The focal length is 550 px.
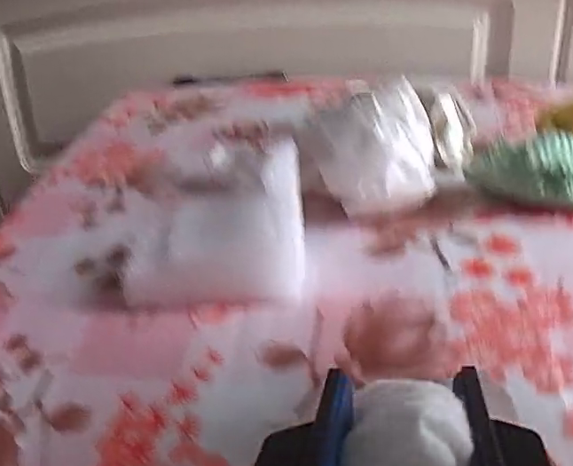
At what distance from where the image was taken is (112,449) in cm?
19.9

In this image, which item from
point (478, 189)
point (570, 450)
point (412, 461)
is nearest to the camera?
point (412, 461)

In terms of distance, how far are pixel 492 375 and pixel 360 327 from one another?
0.063 meters

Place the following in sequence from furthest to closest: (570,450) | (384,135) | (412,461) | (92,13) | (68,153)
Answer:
(92,13), (68,153), (384,135), (570,450), (412,461)

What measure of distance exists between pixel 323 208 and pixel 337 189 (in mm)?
31

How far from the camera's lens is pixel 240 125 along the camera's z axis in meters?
0.462

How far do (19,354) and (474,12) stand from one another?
516 mm

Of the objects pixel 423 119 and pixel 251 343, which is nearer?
pixel 251 343

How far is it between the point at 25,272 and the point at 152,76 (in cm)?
35.7

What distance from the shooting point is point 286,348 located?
0.777ft

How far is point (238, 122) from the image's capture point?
466mm

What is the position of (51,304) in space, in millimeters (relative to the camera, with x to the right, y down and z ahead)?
(-130, 37, 279)

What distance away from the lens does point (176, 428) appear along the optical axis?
20.6 centimetres

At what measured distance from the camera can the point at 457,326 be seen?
0.777ft

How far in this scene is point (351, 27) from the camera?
0.547m

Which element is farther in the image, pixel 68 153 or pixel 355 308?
pixel 68 153

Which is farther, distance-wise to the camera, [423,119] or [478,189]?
[478,189]

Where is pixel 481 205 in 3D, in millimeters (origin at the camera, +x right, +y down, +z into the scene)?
(119, -17, 321)

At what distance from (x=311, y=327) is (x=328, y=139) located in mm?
109

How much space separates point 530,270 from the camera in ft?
0.866

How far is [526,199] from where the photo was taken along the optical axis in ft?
0.998

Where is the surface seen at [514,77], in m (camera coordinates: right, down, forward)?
(0.246, -0.175, 0.551)

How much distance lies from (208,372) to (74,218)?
18.0 centimetres
